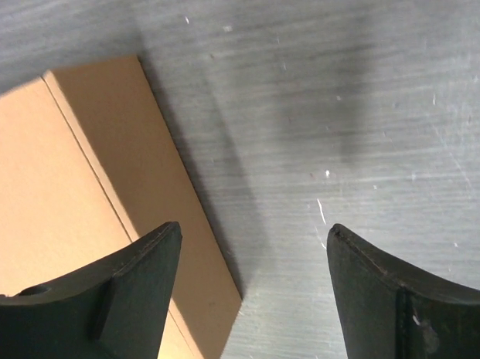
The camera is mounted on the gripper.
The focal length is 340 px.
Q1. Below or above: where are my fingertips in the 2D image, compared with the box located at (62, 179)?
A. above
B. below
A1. B

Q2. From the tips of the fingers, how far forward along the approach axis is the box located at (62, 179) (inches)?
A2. 0.8 in.

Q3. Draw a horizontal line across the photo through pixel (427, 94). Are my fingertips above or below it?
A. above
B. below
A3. B

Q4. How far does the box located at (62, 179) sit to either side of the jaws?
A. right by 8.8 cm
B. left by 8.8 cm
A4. B

